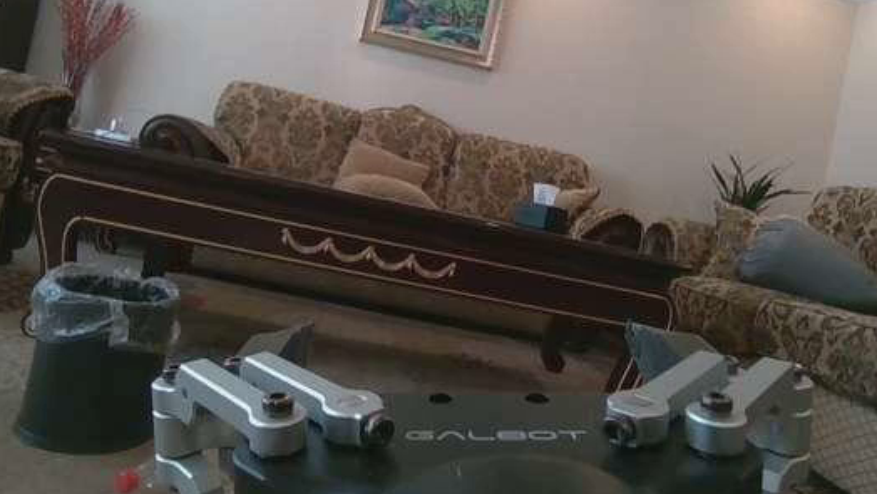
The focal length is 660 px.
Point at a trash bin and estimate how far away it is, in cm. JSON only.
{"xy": [104, 324], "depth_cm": 109.1}
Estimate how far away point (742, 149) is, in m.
4.08
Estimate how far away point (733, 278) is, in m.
2.52
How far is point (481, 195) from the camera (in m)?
3.57
